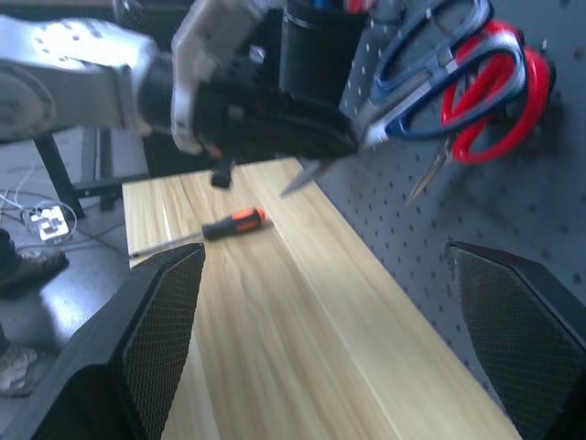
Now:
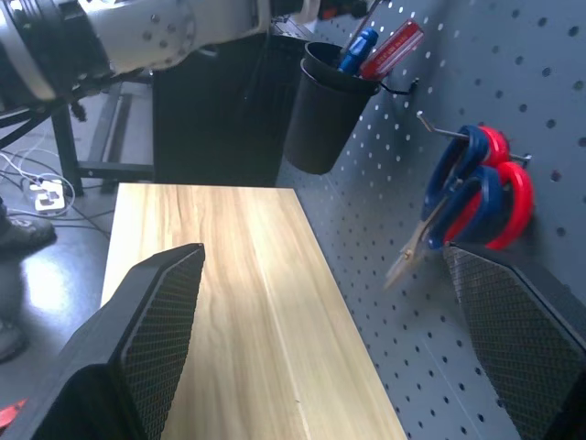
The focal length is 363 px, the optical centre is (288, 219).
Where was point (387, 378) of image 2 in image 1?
[432, 313]
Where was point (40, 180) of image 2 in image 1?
[39, 209]
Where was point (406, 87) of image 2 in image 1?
[396, 16]
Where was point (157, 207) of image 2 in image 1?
[166, 200]
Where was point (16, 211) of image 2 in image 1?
[23, 244]
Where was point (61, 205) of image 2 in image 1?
[66, 230]
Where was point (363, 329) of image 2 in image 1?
[397, 273]
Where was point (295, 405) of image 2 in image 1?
[347, 357]
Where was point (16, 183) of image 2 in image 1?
[16, 218]
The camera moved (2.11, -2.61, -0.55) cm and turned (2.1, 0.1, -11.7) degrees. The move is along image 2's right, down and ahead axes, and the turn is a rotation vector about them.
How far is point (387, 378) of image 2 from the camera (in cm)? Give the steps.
Match in image 1: (432, 313)
Lens distortion: small
With the camera's turn undone = (432, 313) rotated by (-2.1, -0.1, 11.7) degrees = (409, 355)
Disparity in y = 355 - 378 = -23 px
Pixels from centre = 355 - 219 = 136 px
Depth = (focal length · move down - pixels from centre · move ahead) / disparity = (363 · (-2.61) - 136 · (-0.55)) / (-23) = (-947.43 - (-74.8)) / (-23) = -872.63 / (-23) = 37.9 cm
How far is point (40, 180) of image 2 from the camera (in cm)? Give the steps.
Match in image 1: (39, 209)
Lens distortion: small
With the camera's turn undone = (39, 209) rotated by (-2.1, -0.1, 11.7) degrees = (45, 172)
Disparity in y = 172 - 180 = -8 px, too small to triangulate
Depth ≈ 134.6 cm
